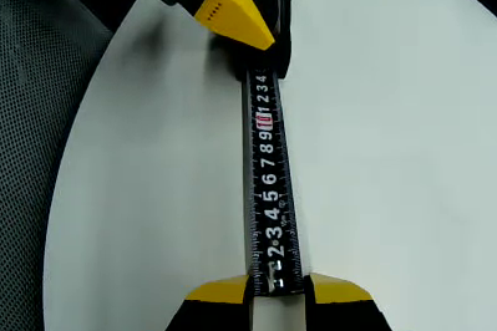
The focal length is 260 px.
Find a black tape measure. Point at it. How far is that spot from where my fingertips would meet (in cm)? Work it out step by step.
Where the fingertips would meet: at (279, 273), depth ≈ 12.5 cm
Black tape measure: at (275, 266), depth ≈ 11.5 cm
Forward = object depth - fingertip depth = 11.5 - 12.5 = -1.0 cm
Right of the fingertips ≈ -0.2 cm
Down from the fingertips ≈ -0.9 cm
Total distance = √(forward² + right² + down²) = √((-1.0)² + (-0.2)² + (-0.9)²) = 1.4 cm
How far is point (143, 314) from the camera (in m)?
0.113
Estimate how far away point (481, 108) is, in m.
0.180
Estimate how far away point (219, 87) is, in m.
0.193
